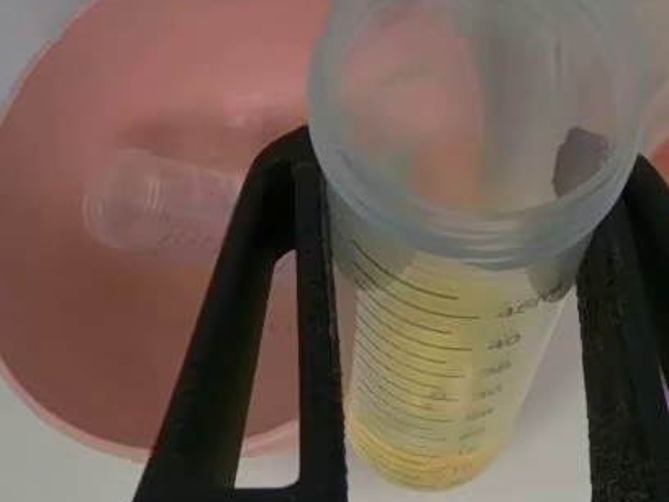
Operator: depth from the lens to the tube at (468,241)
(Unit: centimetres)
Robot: 10
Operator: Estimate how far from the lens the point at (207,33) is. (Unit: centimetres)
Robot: 33
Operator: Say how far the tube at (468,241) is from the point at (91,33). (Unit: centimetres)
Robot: 24
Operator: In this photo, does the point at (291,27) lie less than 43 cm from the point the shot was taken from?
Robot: yes
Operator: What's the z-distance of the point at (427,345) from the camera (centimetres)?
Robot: 12
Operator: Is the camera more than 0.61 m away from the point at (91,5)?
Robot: no
